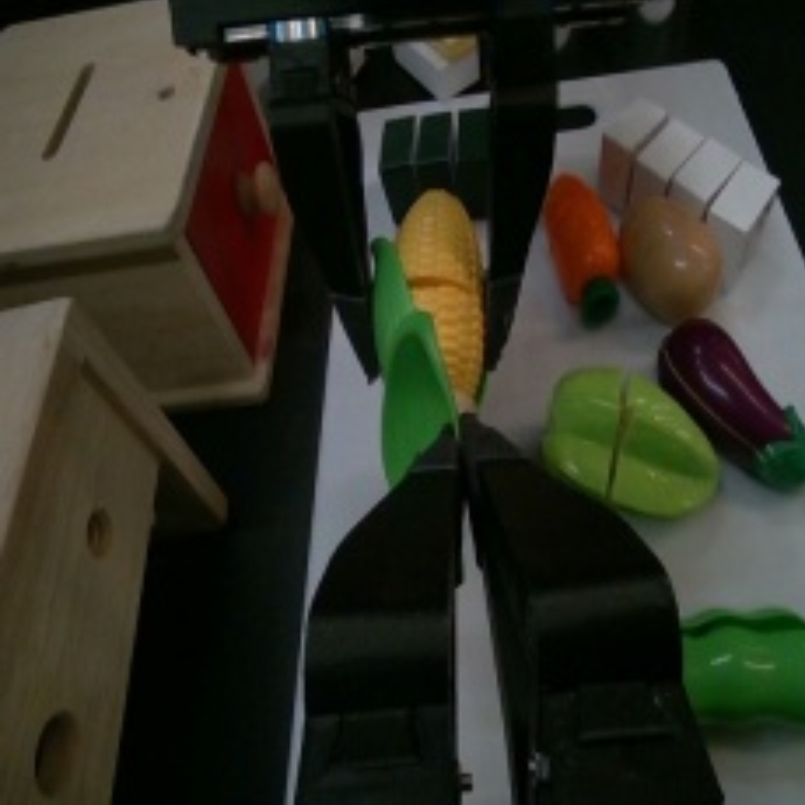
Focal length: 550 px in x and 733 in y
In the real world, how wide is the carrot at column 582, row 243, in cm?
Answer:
2.9 cm
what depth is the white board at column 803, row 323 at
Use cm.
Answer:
26.2 cm
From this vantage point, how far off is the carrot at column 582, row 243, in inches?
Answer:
10.6 in
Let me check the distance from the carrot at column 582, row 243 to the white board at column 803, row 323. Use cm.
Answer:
10.9 cm
